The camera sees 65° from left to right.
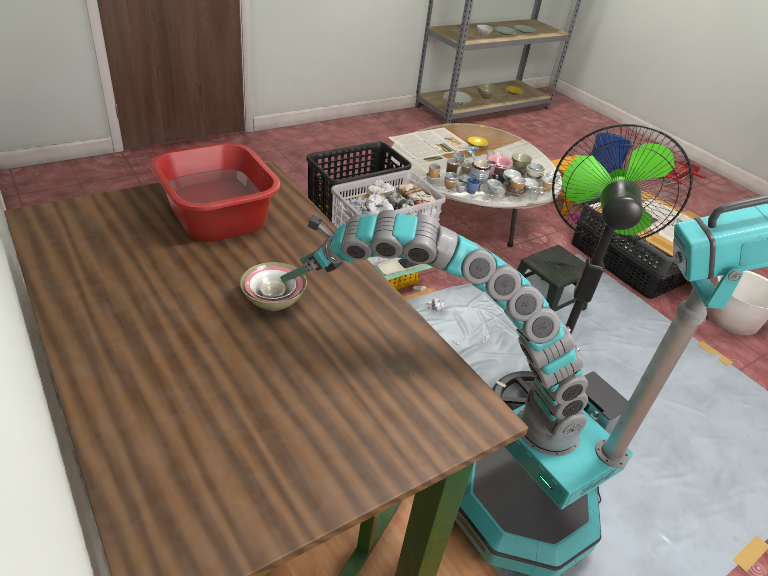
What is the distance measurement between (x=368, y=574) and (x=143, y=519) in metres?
0.93

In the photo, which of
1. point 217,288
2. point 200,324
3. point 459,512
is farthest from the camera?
point 459,512

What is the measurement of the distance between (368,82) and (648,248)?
2.40m

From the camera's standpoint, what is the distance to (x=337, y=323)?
1562 mm

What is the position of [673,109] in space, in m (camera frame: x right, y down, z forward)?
(2.181, -1.345, 4.514)

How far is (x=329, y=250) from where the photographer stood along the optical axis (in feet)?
4.51

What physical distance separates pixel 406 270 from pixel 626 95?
10.399 ft

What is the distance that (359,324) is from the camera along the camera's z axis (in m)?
1.57

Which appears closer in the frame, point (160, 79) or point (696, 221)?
point (696, 221)

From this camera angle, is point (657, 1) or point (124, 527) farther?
point (657, 1)

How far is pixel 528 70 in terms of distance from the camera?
5195mm

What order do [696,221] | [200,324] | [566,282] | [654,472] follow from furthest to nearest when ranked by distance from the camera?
[566,282] → [654,472] → [200,324] → [696,221]

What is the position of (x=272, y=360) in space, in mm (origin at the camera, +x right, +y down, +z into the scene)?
(-267, 174, 1436)

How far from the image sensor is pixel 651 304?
3.02m

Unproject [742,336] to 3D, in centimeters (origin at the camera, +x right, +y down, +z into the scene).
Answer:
(173.5, 23.5, 290.0)

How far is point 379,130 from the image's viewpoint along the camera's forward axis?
4.30 meters

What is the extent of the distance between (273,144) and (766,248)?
3.27 meters

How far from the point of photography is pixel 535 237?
3401 mm

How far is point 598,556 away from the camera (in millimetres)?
1931

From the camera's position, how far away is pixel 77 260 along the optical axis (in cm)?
164.9

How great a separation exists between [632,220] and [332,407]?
101.8 cm

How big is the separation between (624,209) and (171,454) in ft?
4.39

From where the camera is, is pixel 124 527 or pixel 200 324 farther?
pixel 200 324
